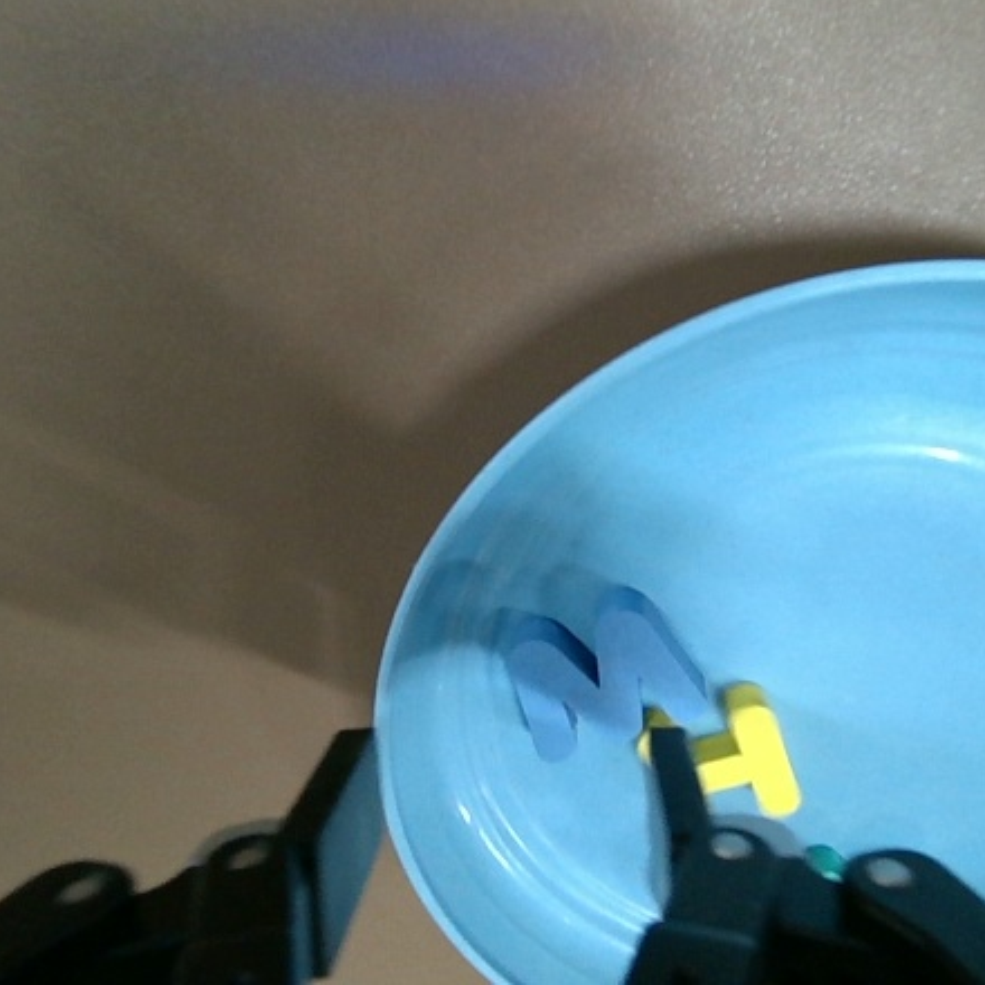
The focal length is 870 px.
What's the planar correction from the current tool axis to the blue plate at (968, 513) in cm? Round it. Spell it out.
nine centimetres to the right, five centimetres up
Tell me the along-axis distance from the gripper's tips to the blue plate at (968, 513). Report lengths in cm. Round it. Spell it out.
one centimetre
